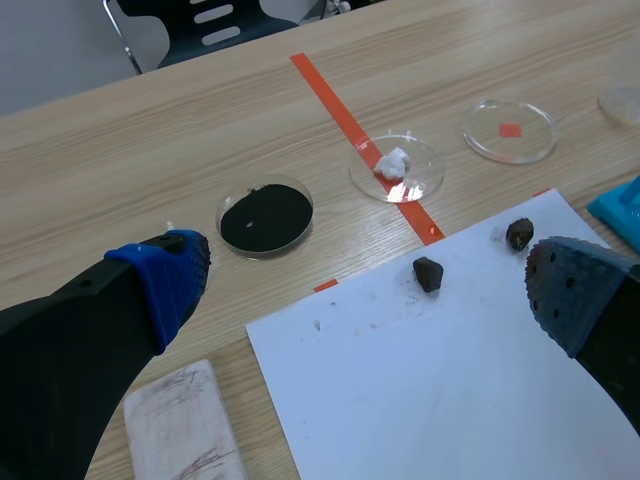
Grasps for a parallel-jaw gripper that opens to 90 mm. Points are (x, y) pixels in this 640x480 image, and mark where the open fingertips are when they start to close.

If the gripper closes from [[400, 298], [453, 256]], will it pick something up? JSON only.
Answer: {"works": true}

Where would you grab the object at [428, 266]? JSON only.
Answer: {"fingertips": [[404, 285], [451, 266]]}

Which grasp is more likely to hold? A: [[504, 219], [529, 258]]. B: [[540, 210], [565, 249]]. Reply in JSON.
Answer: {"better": "A", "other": "misses"}

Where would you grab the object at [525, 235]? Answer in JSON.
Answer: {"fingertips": [[493, 226], [540, 250]]}

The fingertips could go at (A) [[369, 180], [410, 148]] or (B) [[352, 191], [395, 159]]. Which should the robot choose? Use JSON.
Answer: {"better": "A", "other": "finger_hits_object"}

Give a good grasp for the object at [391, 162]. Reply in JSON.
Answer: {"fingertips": [[375, 192], [408, 143]]}

